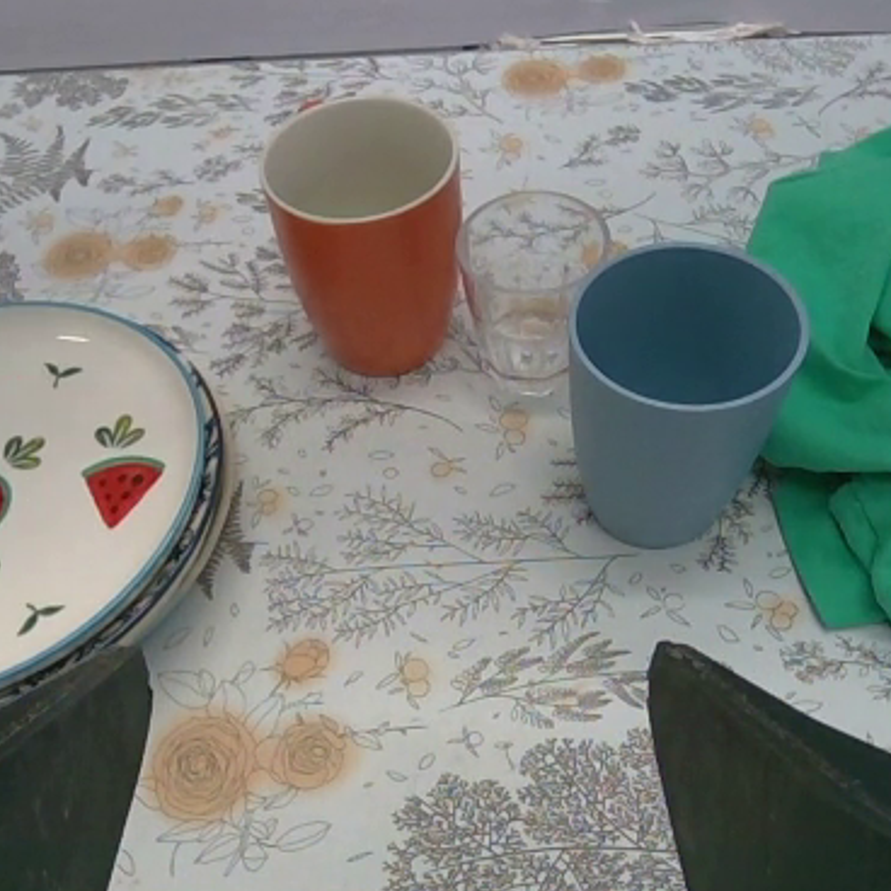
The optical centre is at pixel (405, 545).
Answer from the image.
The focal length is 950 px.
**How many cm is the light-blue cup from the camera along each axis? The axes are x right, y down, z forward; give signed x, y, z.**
(10.6, -8.1, 35.7)

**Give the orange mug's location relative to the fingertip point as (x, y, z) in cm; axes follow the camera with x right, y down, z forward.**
(-2.2, -18.5, 27.0)

